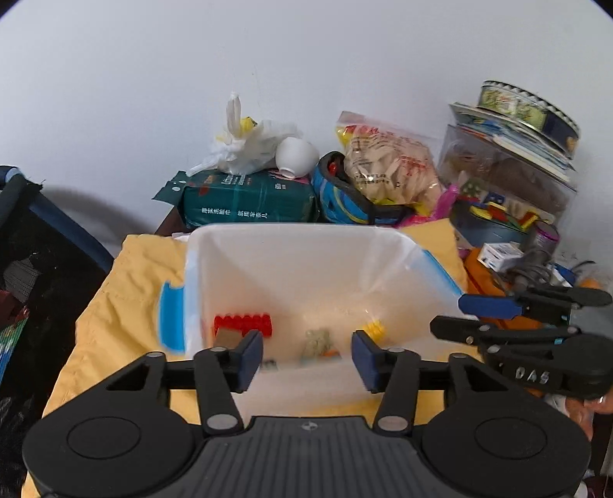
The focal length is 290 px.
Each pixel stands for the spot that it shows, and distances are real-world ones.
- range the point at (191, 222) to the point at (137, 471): 54 cm
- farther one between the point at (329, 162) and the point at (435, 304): the point at (329, 162)
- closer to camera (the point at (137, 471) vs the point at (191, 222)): the point at (137, 471)
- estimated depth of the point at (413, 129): 65 cm
